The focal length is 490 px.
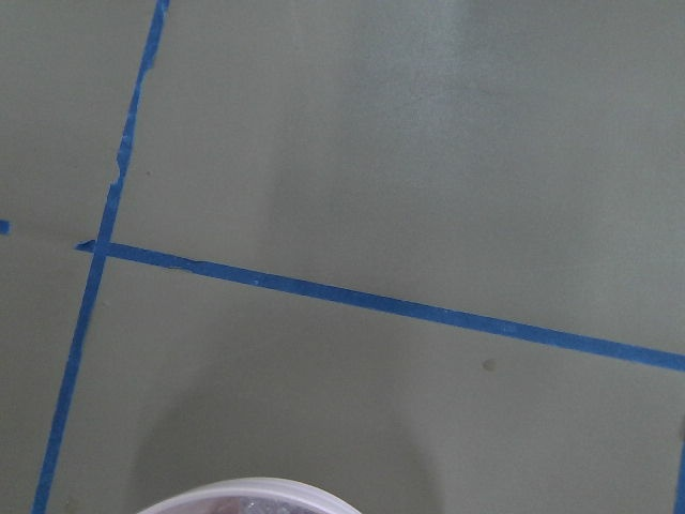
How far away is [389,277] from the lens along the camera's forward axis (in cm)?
32.8

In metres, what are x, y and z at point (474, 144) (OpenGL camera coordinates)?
(0.088, 0.075, -0.332)

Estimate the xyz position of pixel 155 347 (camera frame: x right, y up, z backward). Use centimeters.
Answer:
(-12.7, -6.2, -33.5)

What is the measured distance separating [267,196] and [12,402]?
0.226 m

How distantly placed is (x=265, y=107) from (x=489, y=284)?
0.194 metres

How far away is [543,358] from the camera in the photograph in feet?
1.032

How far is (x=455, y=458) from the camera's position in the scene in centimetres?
31.3

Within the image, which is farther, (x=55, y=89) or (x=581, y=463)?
(x=55, y=89)

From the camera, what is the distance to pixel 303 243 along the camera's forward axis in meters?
0.334

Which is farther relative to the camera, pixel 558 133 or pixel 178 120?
pixel 178 120

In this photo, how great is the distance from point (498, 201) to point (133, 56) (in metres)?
0.278

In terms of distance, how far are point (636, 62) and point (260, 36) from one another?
25.6cm

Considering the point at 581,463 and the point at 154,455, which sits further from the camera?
the point at 154,455

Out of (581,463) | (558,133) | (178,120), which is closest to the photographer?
(581,463)

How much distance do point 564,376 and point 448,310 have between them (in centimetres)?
8.2

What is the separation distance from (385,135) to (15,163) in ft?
0.878

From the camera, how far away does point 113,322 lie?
0.340m

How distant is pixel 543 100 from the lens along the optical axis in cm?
33.1

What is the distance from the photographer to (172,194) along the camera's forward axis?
0.345 m

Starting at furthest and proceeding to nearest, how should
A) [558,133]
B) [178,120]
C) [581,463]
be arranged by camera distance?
1. [178,120]
2. [558,133]
3. [581,463]

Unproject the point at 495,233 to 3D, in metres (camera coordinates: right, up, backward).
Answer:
(0.099, 0.014, -0.325)

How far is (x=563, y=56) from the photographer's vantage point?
33.3cm

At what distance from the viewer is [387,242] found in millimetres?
330
